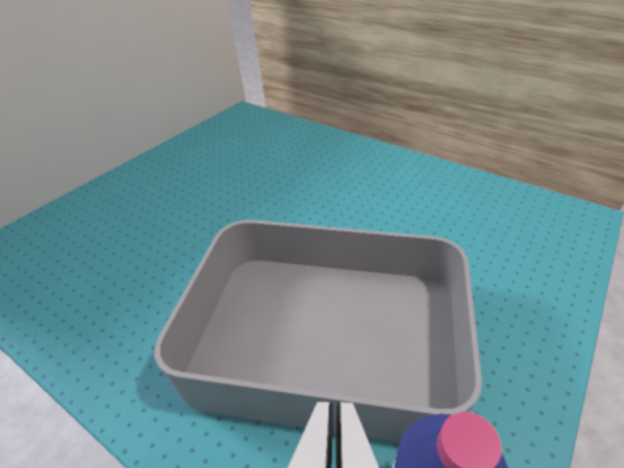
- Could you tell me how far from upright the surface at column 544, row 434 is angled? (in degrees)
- 90°
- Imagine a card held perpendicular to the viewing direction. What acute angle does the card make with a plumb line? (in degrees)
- 41°
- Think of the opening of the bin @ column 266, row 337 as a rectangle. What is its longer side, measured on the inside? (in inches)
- 10.8 in
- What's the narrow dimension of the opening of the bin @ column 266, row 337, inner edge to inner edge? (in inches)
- 7.7 in
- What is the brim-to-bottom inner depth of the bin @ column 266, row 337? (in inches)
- 2.6 in
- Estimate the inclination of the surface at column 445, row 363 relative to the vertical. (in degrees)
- 90°
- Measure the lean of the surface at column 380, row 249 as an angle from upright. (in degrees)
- 0°
